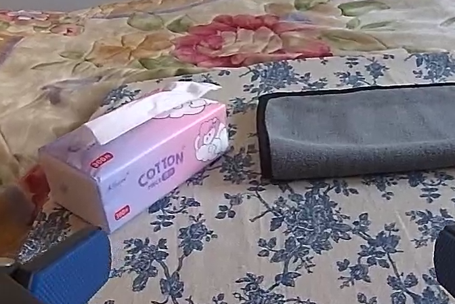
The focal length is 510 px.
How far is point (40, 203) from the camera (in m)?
0.45
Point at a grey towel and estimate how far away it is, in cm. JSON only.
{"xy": [403, 129], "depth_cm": 49.9}
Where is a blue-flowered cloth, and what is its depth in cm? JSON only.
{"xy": [339, 255], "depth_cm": 35.2}
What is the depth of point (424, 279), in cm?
32.3
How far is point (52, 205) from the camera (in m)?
0.42
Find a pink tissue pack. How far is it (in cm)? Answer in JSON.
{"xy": [135, 155], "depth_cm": 38.7}
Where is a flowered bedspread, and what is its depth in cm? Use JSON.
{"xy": [237, 30], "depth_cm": 90.8}
